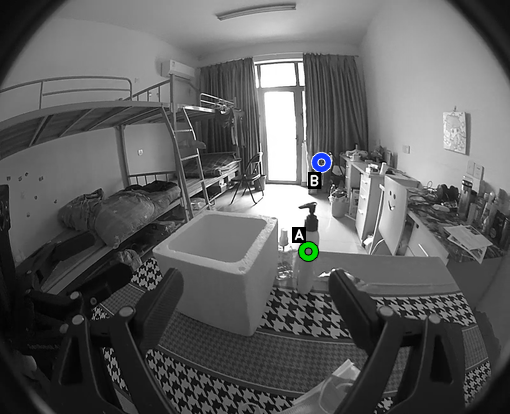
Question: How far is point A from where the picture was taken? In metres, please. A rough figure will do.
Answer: 0.4 metres

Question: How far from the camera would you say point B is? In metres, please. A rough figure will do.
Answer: 3.4 metres

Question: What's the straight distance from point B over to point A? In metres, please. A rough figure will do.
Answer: 3.5 metres

